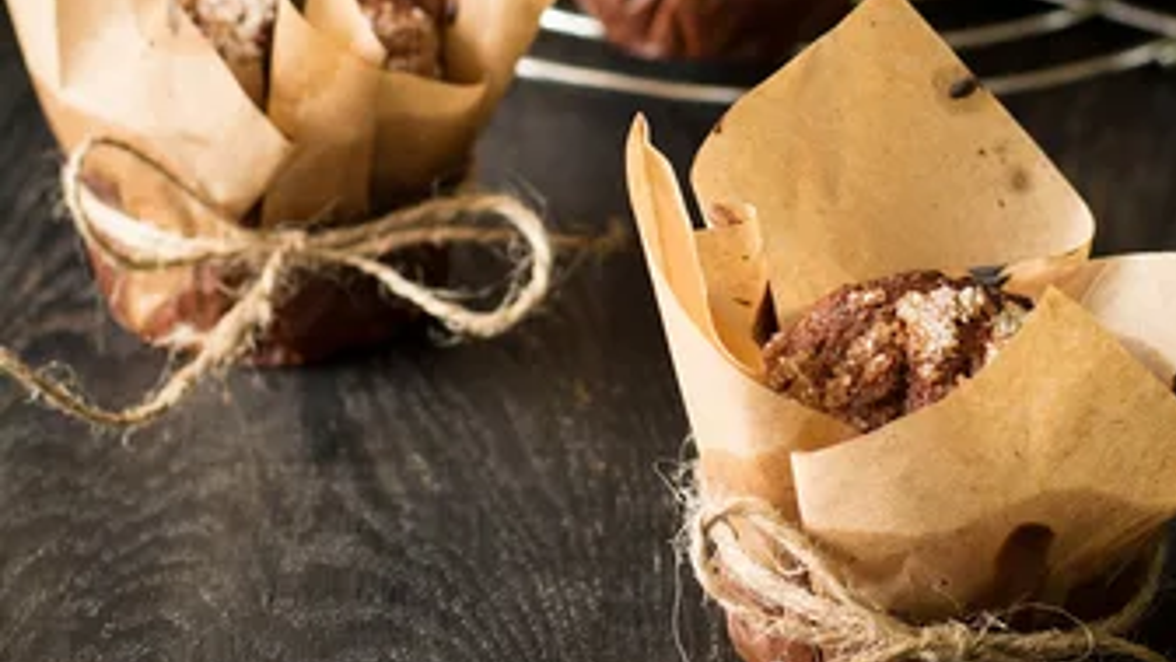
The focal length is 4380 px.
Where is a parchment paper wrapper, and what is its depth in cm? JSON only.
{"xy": [1006, 429], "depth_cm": 68.5}
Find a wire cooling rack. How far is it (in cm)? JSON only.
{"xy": [981, 26], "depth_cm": 99.0}
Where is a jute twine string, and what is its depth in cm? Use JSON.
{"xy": [887, 642], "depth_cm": 69.8}
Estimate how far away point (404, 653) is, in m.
0.743
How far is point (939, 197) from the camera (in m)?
0.756
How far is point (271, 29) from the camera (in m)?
0.800
